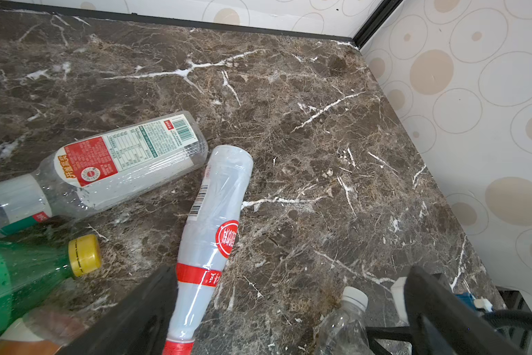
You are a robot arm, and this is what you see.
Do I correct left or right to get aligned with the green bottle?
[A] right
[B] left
B
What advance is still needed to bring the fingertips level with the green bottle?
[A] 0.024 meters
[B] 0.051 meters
B
